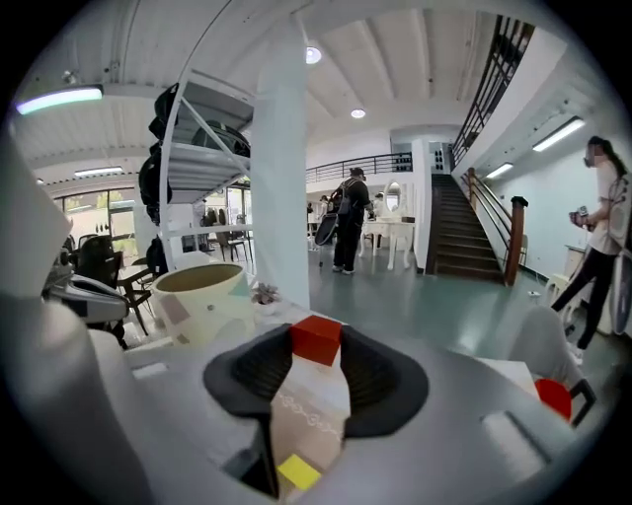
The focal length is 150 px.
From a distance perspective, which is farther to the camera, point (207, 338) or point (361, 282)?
point (361, 282)

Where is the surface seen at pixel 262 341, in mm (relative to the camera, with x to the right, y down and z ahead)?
(-30, 49, 72)

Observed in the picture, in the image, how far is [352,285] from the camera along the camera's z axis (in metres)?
1.933

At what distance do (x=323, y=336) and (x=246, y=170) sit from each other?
0.951 meters

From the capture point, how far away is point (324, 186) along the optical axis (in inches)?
232.24

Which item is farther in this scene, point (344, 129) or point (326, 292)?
point (344, 129)

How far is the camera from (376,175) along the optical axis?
5.072 metres

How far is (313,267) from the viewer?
2.655 metres

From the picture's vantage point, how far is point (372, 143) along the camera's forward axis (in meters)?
4.772

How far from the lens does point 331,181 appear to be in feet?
18.863

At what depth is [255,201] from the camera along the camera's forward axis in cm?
75.4

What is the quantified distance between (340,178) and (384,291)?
5238 mm

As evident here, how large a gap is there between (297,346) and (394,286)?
2.040 metres

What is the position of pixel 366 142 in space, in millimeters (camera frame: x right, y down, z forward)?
(1903, -4255, 4840)

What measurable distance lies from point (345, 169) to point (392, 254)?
15.528 feet

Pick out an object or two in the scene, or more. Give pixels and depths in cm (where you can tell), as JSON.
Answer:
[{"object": "container", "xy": [198, 293], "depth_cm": 17.3}, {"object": "red block", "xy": [316, 336], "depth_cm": 9.5}, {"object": "yellow block", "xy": [298, 474]}]

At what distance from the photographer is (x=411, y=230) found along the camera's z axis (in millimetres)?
2294

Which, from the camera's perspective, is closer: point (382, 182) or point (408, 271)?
point (408, 271)
